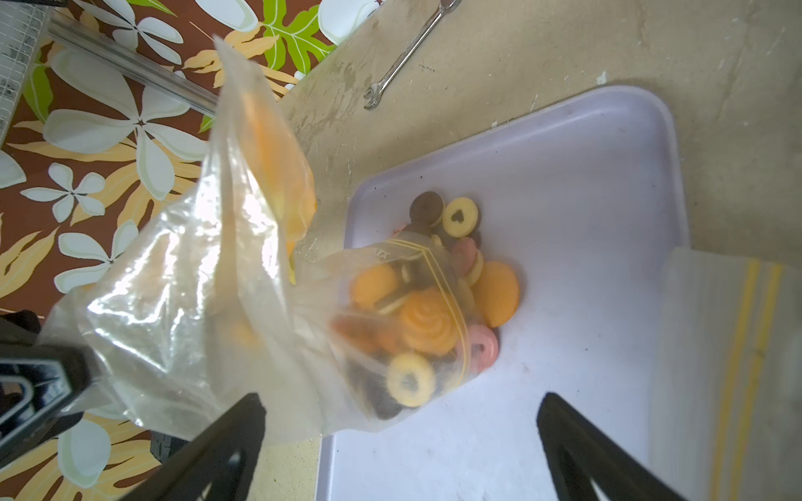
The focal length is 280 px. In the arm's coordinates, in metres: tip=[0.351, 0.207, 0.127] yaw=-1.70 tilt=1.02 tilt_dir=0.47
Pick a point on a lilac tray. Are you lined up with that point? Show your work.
Lilac tray: pixel (572, 180)
Spot straight below the gripper: (523, 383)
Error right in the image ≈ 0.046 m
Error up in the image ≈ 0.114 m
Image right, in the arm's axes = (cos(yaw), sin(yaw)) = (cos(-1.70), sin(-1.70)) = (-0.129, -0.992)
Image up, in the arm's axes = (-sin(yaw), cos(yaw)) = (0.992, -0.129)
Move = error right · image right + error up · image up = 0.046 · (-0.129, -0.992) + 0.114 · (0.992, -0.129) = (0.107, -0.060) m
Target = tip + move = (0.351, 0.207) + (0.107, -0.060) = (0.458, 0.147) m
Distance to move = √(0.107² + (-0.060)²) = 0.123 m
Lined up (within 0.02 m)? 0.123 ≥ 0.02, so no
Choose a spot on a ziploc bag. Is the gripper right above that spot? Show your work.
Ziploc bag: pixel (190, 282)
Spot straight below the gripper: (523, 383)
Error right in the image ≈ -0.056 m
Error up in the image ≈ 0.039 m
Image right, in the arm's axes = (cos(yaw), sin(yaw)) = (cos(-1.70), sin(-1.70)) = (-0.129, -0.992)
Image up, in the arm's axes = (-sin(yaw), cos(yaw)) = (0.992, -0.129)
Move = error right · image right + error up · image up = -0.056 · (-0.129, -0.992) + 0.039 · (0.992, -0.129) = (0.046, 0.051) m
Target = tip + move = (0.351, 0.207) + (0.046, 0.051) = (0.397, 0.258) m
Distance to move = √(0.046² + 0.051²) = 0.069 m
Lined up (within 0.02 m)? 0.069 ≥ 0.02, so no
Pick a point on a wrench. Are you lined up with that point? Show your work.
Wrench: pixel (382, 84)
Spot straight below the gripper: (523, 383)
Error right in the image ≈ -0.124 m
Error up in the image ≈ 0.302 m
Image right, in the arm's axes = (cos(yaw), sin(yaw)) = (cos(-1.70), sin(-1.70)) = (-0.129, -0.992)
Image up, in the arm's axes = (-sin(yaw), cos(yaw)) = (0.992, -0.129)
Move = error right · image right + error up · image up = -0.124 · (-0.129, -0.992) + 0.302 · (0.992, -0.129) = (0.316, 0.084) m
Target = tip + move = (0.351, 0.207) + (0.316, 0.084) = (0.667, 0.291) m
Distance to move = √(0.316² + 0.084²) = 0.327 m
Lined up (within 0.02 m)? 0.327 ≥ 0.02, so no
